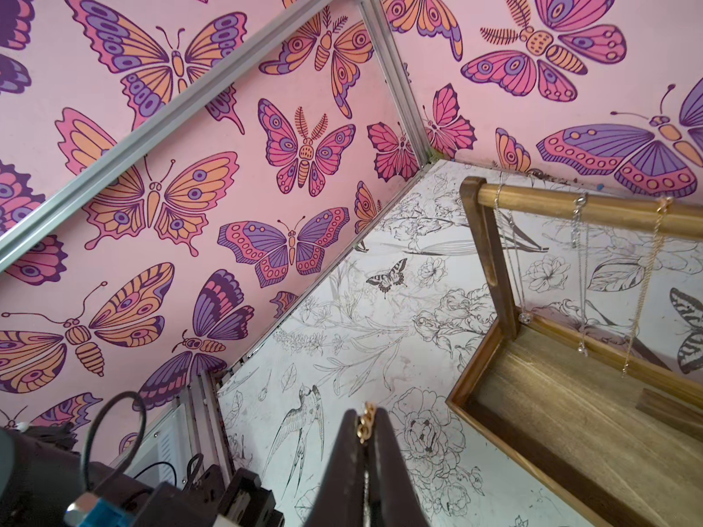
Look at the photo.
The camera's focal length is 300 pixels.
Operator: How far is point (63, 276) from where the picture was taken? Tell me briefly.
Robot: Point (63, 276) sits about 49.5 centimetres away.
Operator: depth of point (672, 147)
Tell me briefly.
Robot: Estimated at 37.1 centimetres.
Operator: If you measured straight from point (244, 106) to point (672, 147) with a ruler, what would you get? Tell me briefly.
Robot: Somewhere around 65.1 centimetres.
